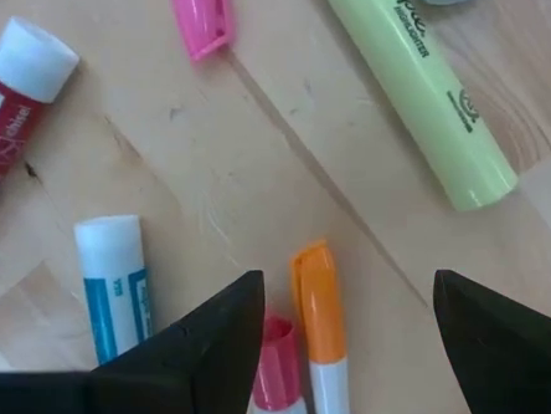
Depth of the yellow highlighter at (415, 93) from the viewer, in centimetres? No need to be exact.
I'd estimate 10 centimetres.

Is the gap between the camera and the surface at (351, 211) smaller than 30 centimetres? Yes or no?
yes

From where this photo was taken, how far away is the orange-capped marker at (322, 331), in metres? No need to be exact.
That's 0.12 metres.

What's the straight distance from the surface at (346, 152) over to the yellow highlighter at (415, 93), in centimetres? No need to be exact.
My estimate is 3 centimetres.

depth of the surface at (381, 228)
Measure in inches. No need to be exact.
Looks like 5 inches.

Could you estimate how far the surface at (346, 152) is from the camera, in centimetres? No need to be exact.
It's roughly 12 centimetres from the lens.

